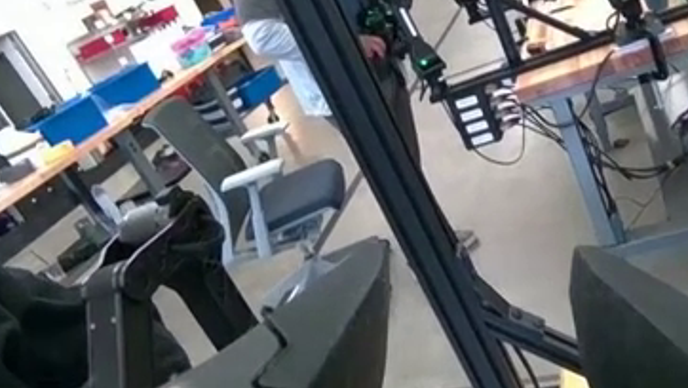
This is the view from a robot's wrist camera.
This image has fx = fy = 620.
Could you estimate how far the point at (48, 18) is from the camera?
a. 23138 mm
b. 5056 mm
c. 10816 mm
b. 5056 mm
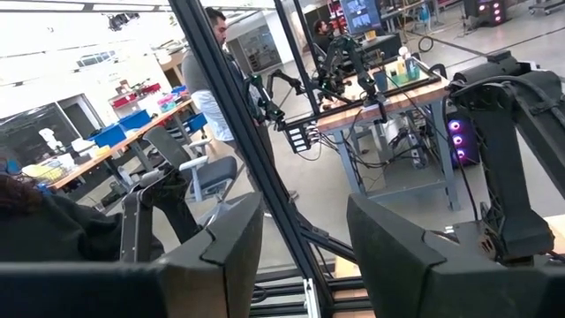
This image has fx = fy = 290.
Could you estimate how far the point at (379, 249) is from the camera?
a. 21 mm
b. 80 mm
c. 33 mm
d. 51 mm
b. 80 mm
